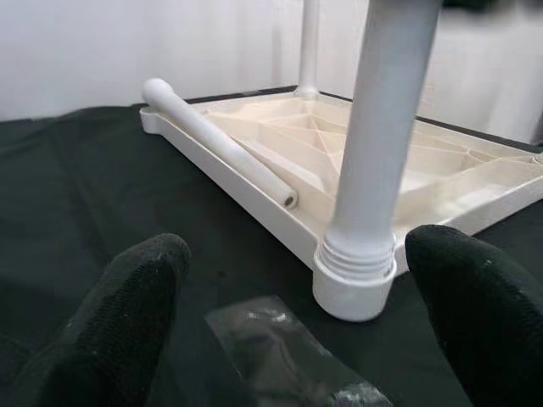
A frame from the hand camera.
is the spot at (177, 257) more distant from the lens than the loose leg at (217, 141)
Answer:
nope
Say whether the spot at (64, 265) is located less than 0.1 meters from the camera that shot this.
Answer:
nope
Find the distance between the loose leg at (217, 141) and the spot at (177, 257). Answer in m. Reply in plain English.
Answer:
The distance is about 0.279 meters.
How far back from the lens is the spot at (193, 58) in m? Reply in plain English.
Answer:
The camera is 0.705 meters from the spot at (193, 58).
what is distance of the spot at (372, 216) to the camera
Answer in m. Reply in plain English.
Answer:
Somewhere near 0.172 meters.
